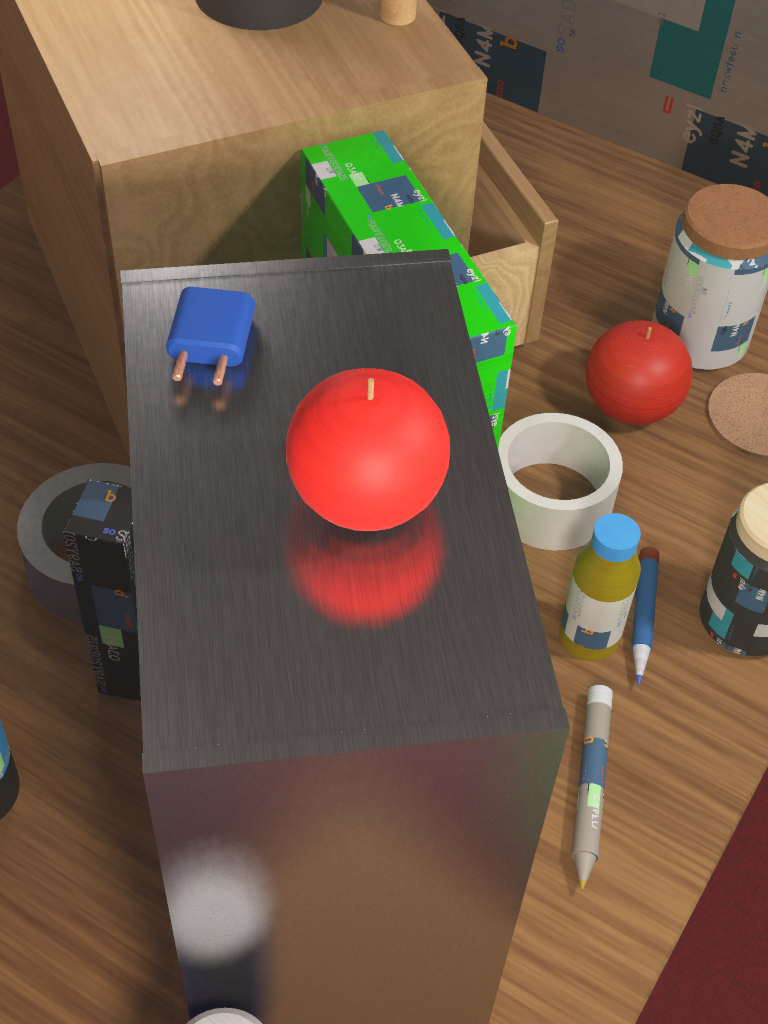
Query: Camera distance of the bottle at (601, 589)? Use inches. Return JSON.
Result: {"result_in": 37.3}
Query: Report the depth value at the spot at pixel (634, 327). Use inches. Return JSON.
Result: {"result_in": 44.0}
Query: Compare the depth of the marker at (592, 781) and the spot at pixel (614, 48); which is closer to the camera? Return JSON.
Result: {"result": "marker at (592, 781)"}
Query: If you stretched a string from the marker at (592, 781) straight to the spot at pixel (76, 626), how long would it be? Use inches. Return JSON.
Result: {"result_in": 14.7}
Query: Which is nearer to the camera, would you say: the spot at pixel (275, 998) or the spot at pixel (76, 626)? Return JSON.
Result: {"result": "spot at pixel (275, 998)"}
